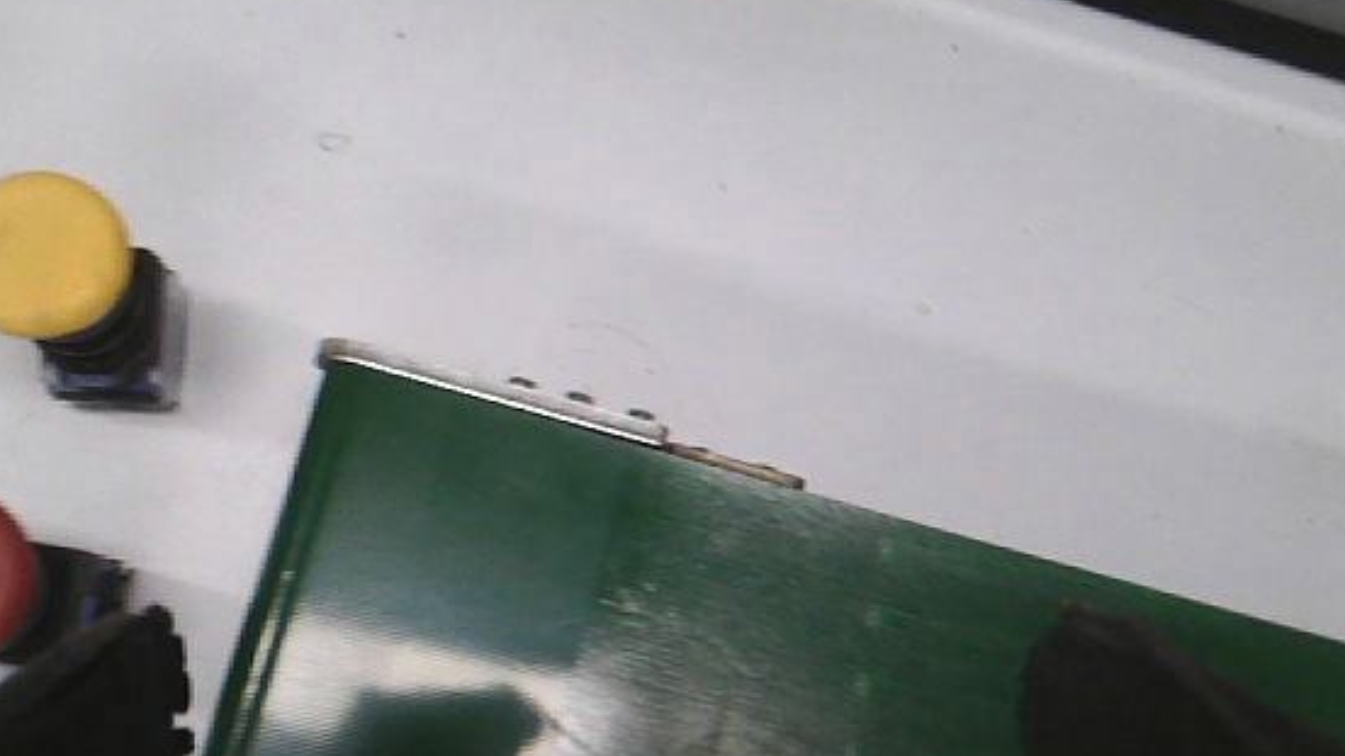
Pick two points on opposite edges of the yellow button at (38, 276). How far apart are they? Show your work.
Physical span ≈ 3.6 cm
Edge pixels: (38, 171), (38, 336)
Apparent span = 336 - 171 = 165 px
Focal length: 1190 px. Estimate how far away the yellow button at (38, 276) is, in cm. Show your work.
Depth = focal length * physical span / apparent span = 1190 * 3.6 / 165 = 26.0 cm
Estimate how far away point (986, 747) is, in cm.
25.9
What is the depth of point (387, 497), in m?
0.257
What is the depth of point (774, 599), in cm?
26.2
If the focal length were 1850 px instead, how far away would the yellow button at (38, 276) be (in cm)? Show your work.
Depth = focal length * physical span / apparent span = 1850 * 3.6 / 165 = 40.4 cm
